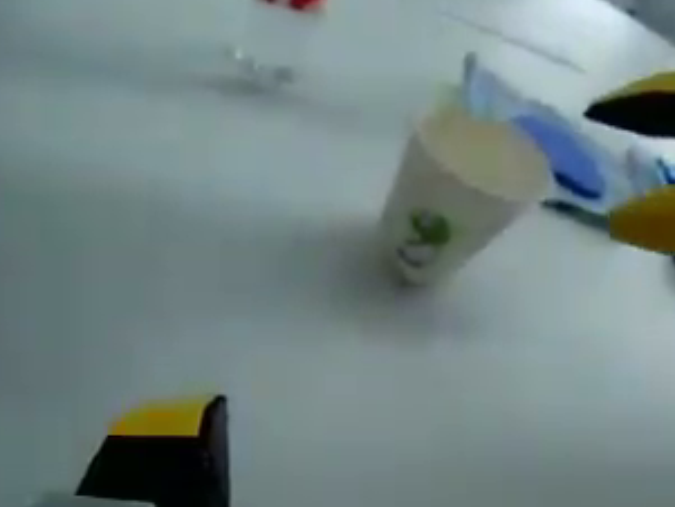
> Could you estimate how far the spot at (202, 178) is from the camera in m? Tell me briefly.
Roughly 0.253 m from the viewpoint.
> Which sits closer to the camera, the spot at (391, 247) or the spot at (209, 404), in this frame? Answer in a sentence.
The spot at (209, 404) is closer.
> The spot at (250, 445) vs the spot at (622, 263), which is nearer the lens? Answer in a sentence.
The spot at (250, 445) is closer.
> What's the camera depth reading for the spot at (140, 207) in m? Tell me briefly.
Roughly 0.229 m from the viewpoint.
> Estimate depth: the spot at (158, 306). [m] Answer in a sentence.
The depth is 0.204 m.
> I'd like to know the distance between the spot at (158, 306) and the spot at (622, 263). [m] Tell me briefly.
About 0.326 m.
> Determine the distance from the spot at (209, 404) to the spot at (202, 178). [m] Tell me briefly.
approx 0.166 m
